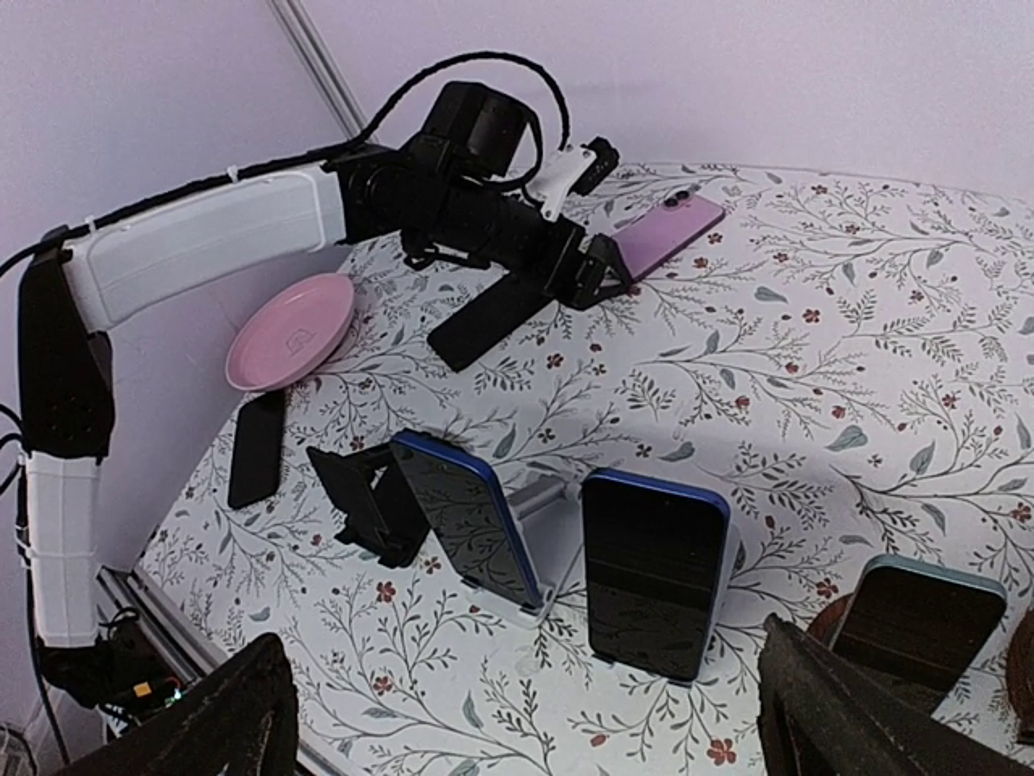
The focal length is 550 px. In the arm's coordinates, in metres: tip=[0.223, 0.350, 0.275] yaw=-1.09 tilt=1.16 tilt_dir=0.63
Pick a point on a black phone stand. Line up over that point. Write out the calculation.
Black phone stand: pixel (385, 524)
Where the gripper would land: (672, 729)
Error right in the image ≈ -0.183 m
Error up in the image ≈ 0.154 m
Image right, in the arm's axes = (cos(yaw), sin(yaw)) = (cos(-1.09), sin(-1.09)) = (0.462, -0.887)
Image up, in the arm's axes = (-sin(yaw), cos(yaw)) = (0.887, 0.462)
Move = error right × image right + error up × image up = -0.183 × (0.462, -0.887) + 0.154 × (0.887, 0.462) = (0.052, 0.233) m
New position = tip + move = (0.223, 0.350) + (0.052, 0.233) = (0.275, 0.583) m
Distance to move = √(0.052² + 0.233²) = 0.239 m
Lined up to begin with (within 0.02 m)? 0.239 ≥ 0.02, so no
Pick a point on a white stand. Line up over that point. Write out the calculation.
White stand: pixel (546, 518)
Where the gripper would land: (672, 729)
Error right in the image ≈ -0.072 m
Error up in the image ≈ 0.162 m
Image right, in the arm's axes = (cos(yaw), sin(yaw)) = (cos(-1.09), sin(-1.09)) = (0.462, -0.887)
Image up, in the arm's axes = (-sin(yaw), cos(yaw)) = (0.887, 0.462)
Move = error right × image right + error up × image up = -0.072 × (0.462, -0.887) + 0.162 × (0.887, 0.462) = (0.110, 0.139) m
New position = tip + move = (0.223, 0.350) + (0.110, 0.139) = (0.333, 0.489) m
Distance to move = √(0.110² + 0.139²) = 0.177 m
Lined up to begin with (within 0.02 m)? 0.177 ≥ 0.02, so no
